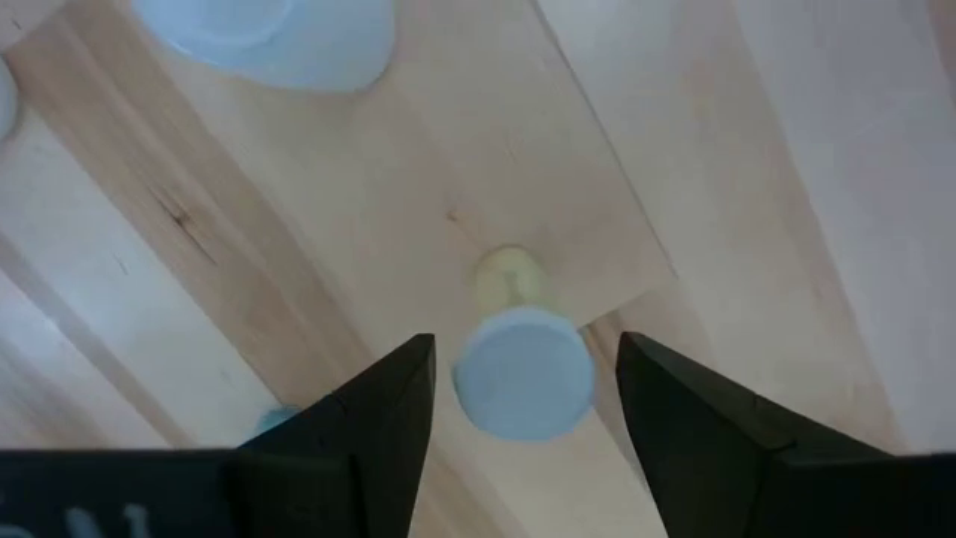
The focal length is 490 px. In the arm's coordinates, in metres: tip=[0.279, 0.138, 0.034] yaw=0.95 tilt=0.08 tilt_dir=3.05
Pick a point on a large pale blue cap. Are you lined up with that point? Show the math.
Large pale blue cap: at (526, 365)
Spot straight below the gripper: (529, 359)
Gap right in the picture ~ -0.002 m
Gap up in the picture ~ 0.007 m
Picture right, in the arm's axes = (cos(yaw), sin(yaw)) = (cos(0.95), sin(0.95)) = (0.582, 0.813)
Picture up, in the arm's axes = (-sin(yaw), cos(yaw)) = (-0.813, 0.582)
Move = gap right * picture right + gap up * picture up = -0.002 * (0.582, 0.813) + 0.007 * (-0.813, 0.582) = (-0.007, 0.002) m
New position = tip + move = (0.279, 0.138) + (-0.007, 0.002) = (0.272, 0.140) m
Distance to move = sqrt((-0.007)**2 + 0.002**2) = 0.007 m
Lined up (within 0.02 m)? 0.007 < 0.02, so yes
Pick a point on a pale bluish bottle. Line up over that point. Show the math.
Pale bluish bottle: at (314, 45)
Spot straight below the gripper: (529, 359)
Gap right in the picture ~ -0.041 m
Gap up in the picture ~ 0.064 m
Picture right, in the arm's axes = (cos(yaw), sin(yaw)) = (cos(0.95), sin(0.95)) = (0.582, 0.813)
Picture up, in the arm's axes = (-sin(yaw), cos(yaw)) = (-0.813, 0.582)
Move = gap right * picture right + gap up * picture up = -0.041 * (0.582, 0.813) + 0.064 * (-0.813, 0.582) = (-0.076, 0.004) m
New position = tip + move = (0.279, 0.138) + (-0.076, 0.004) = (0.203, 0.142) m
Distance to move = sqrt((-0.076)**2 + 0.004**2) = 0.076 m
Lined up to begin with (within 0.02 m)? 0.076 >= 0.02, so no
